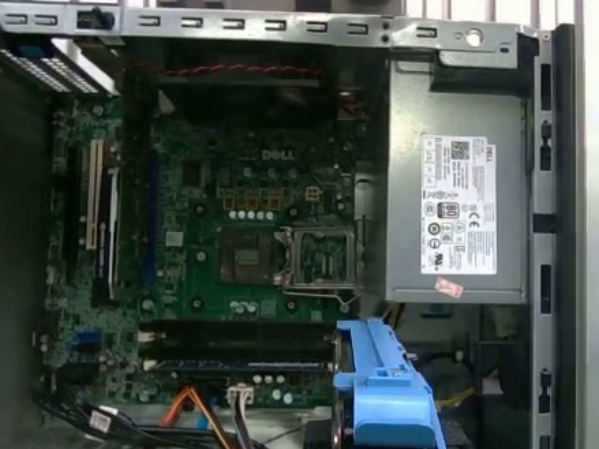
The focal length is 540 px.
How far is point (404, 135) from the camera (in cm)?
30.3
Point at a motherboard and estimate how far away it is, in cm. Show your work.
Position in the image: (203, 249)
Edges: (49, 244), (358, 266)
Size in pixels = √((358 − 49)² + (266 − 244)²) = 310 px
Actual size ≈ 24.5 cm
Depth = focal length × actual size ÷ size in pixels = 540 × 24.5 ÷ 310 = 42.7 cm
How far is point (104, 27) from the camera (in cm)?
28.2
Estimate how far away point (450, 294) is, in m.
0.300
